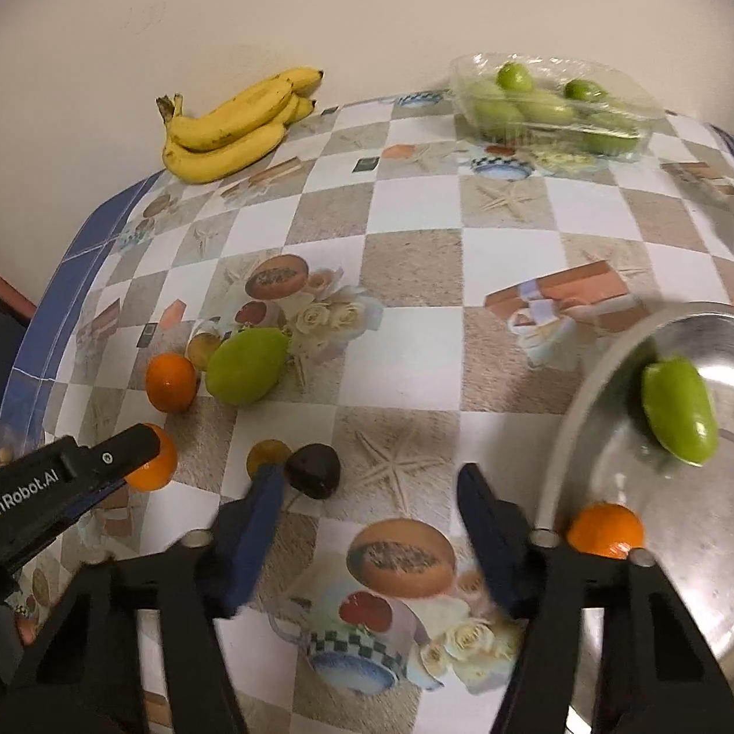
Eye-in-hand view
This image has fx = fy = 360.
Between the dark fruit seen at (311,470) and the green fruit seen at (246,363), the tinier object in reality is the dark fruit.
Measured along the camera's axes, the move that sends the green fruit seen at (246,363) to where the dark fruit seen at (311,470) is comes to 3.9 centimeters right, 5.2 centimeters down and 2.4 centimeters back.
